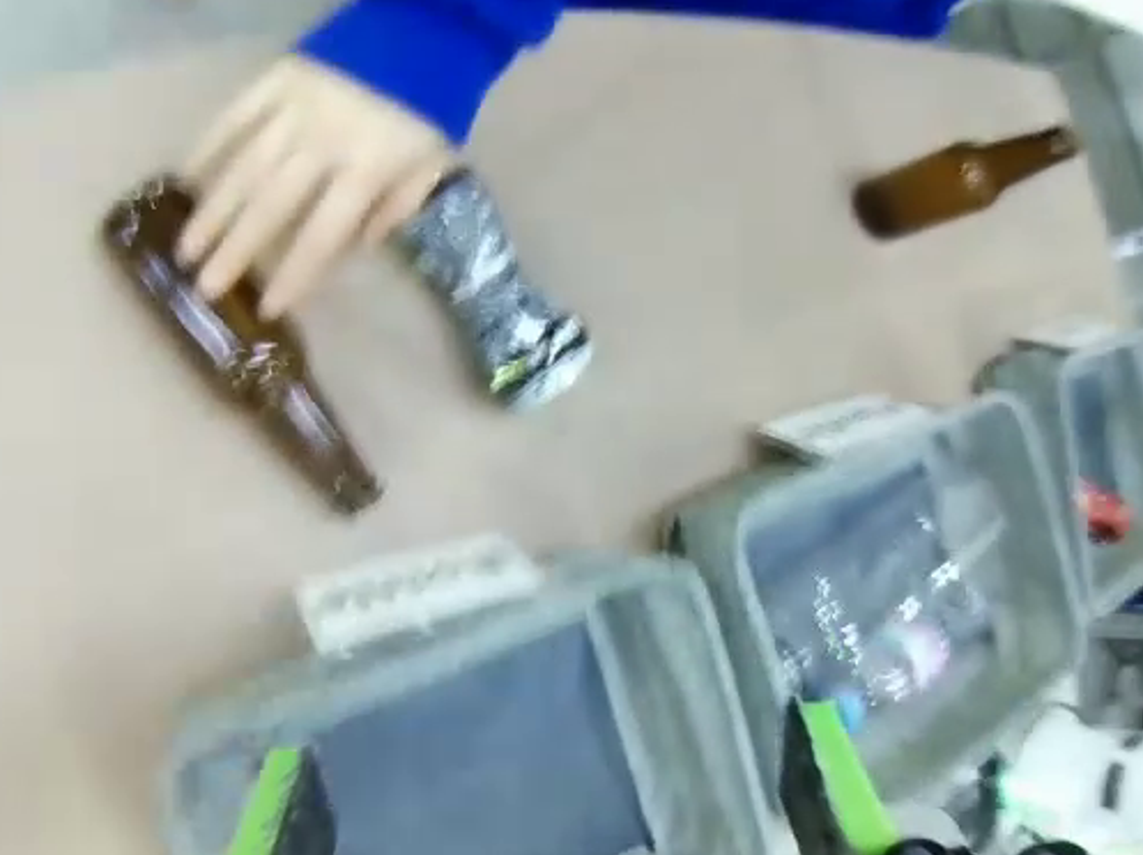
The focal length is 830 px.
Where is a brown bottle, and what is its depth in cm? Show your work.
Position in the image: (254, 352)
Edges: (217, 373), (286, 320)
Apparent size = sqrt((286 - 217)**2 + (373 - 320)**2) = 87 px
True size ~ 4.1 cm
Distance = focal length * true size / apparent size = 830 * 4.1 / 87 = 39.1 cm
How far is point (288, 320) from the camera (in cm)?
37.5
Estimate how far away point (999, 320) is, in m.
0.659
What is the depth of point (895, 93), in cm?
62.0
